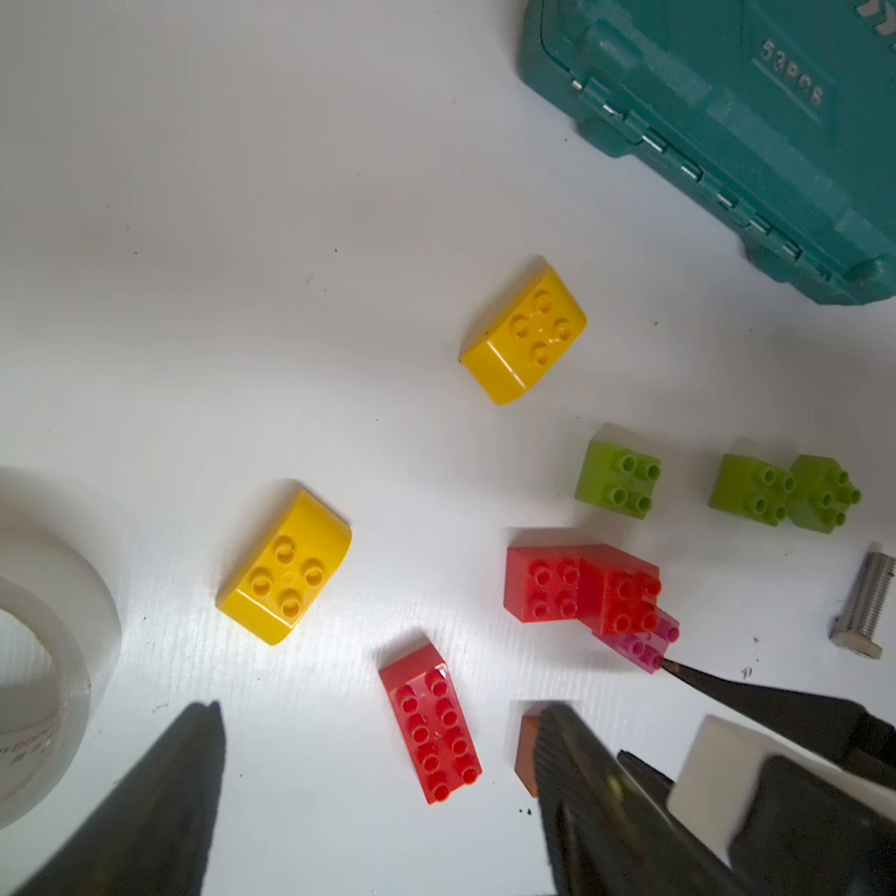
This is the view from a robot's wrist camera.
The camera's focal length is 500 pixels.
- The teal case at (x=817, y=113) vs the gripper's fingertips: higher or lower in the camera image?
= higher
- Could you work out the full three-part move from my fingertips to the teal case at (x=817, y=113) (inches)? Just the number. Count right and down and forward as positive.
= 7.7, -4.4, 7.9
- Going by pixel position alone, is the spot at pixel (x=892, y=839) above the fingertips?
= no
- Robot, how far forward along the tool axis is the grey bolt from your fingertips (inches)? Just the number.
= 7.0
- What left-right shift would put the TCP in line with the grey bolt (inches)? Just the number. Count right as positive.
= 12.1
